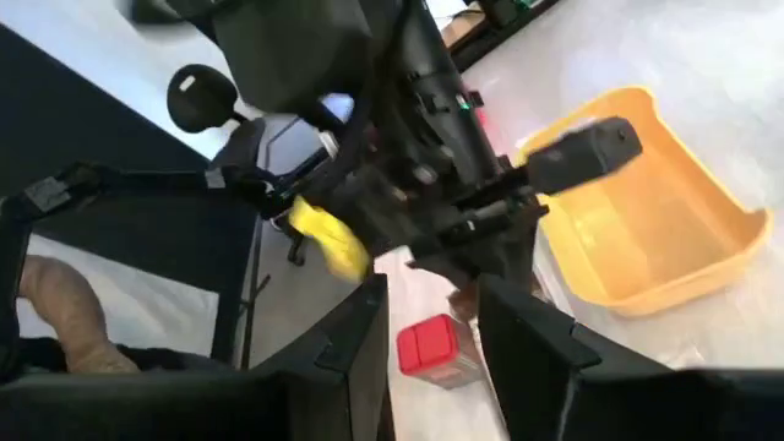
Input: What's the lateral misalignment of the yellow bin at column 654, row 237 relative to the jaws?
Output: 234 mm right.
Input: How far forward of the tool tip is the yellow bin, along the tool axis?
Output: Approximately 254 mm.
